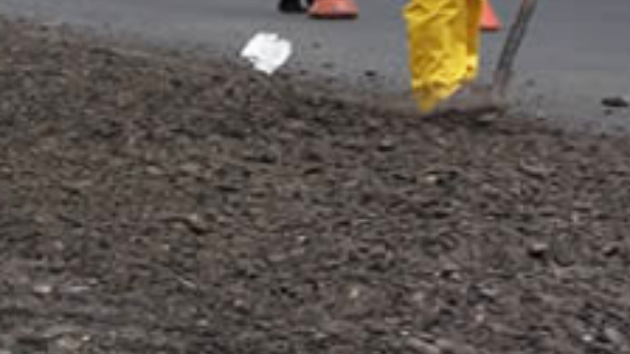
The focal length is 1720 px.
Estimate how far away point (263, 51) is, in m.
9.38
